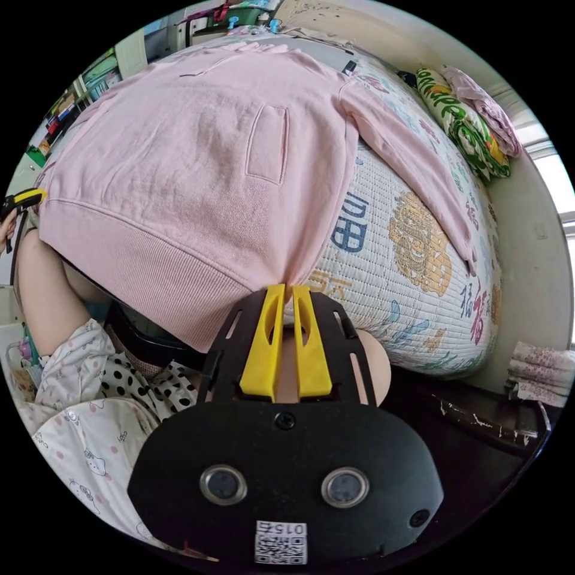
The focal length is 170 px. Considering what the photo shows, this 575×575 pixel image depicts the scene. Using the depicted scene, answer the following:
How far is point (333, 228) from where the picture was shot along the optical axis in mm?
220

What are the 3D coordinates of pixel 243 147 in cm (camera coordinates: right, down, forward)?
(-5.1, -17.8, 16.0)

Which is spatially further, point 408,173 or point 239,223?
point 408,173

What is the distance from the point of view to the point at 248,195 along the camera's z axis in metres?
0.166

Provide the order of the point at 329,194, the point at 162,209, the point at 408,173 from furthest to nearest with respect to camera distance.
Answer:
the point at 408,173 → the point at 329,194 → the point at 162,209

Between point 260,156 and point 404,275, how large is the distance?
28.2 centimetres

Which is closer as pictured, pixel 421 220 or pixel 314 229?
pixel 314 229

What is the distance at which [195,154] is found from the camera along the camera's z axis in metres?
0.153

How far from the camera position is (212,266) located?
0.157 m

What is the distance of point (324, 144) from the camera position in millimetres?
193

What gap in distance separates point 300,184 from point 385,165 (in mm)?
232

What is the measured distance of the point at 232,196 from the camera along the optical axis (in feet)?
0.532

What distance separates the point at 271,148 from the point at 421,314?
376 millimetres

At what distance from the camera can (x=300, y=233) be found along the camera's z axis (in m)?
0.191

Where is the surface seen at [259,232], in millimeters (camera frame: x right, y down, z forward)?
(-27, -63, 172)

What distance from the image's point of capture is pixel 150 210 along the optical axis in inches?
5.64

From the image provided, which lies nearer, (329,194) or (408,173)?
(329,194)

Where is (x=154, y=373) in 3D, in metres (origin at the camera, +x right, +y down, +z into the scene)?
(-0.331, 0.209, 0.323)

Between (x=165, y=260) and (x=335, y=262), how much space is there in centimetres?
20.6

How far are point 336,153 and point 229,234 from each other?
7.97 inches

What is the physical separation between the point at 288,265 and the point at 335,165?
0.166 meters

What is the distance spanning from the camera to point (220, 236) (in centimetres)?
16.4

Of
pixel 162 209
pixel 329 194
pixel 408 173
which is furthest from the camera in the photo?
pixel 408 173
